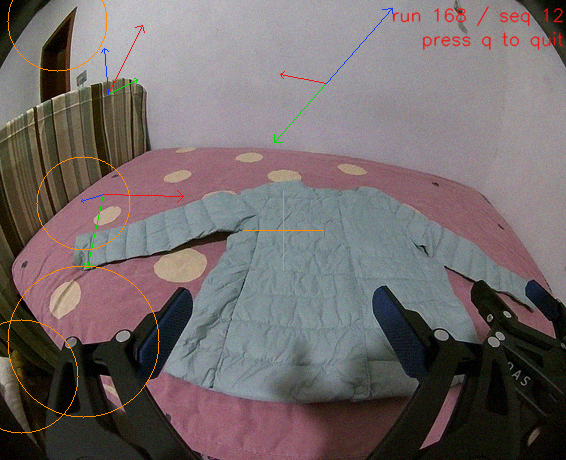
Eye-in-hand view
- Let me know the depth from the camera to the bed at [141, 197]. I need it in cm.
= 55.6
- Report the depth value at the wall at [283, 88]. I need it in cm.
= 74.5
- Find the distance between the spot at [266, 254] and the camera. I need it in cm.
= 37.2
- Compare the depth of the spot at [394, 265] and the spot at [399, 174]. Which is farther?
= spot at [399, 174]
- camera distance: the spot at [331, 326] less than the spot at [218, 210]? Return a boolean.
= True
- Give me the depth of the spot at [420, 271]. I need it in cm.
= 35.7
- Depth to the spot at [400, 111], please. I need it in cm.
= 70.2
